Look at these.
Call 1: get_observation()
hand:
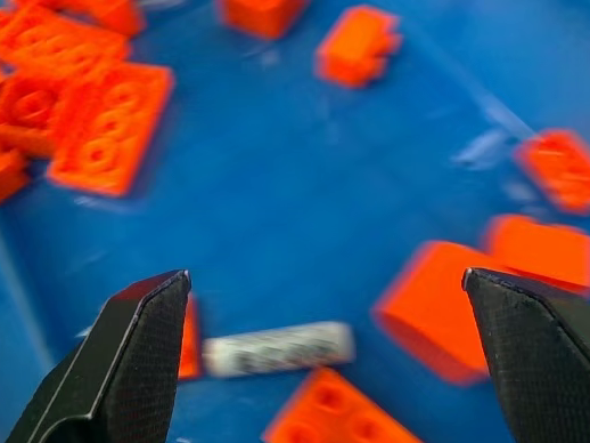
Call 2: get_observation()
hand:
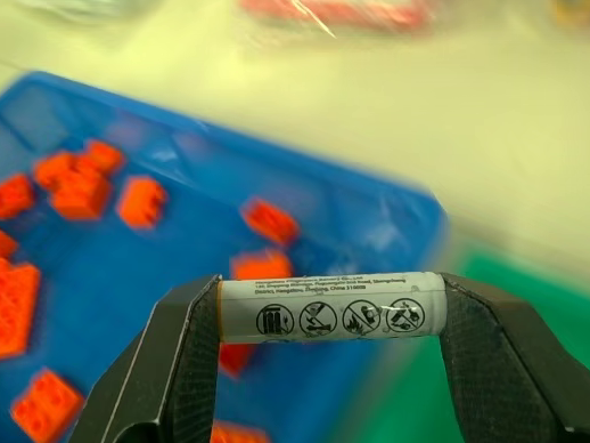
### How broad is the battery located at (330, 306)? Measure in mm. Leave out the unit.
13

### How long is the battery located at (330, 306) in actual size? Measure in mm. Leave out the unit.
47

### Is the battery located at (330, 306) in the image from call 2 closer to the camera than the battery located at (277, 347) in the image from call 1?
yes

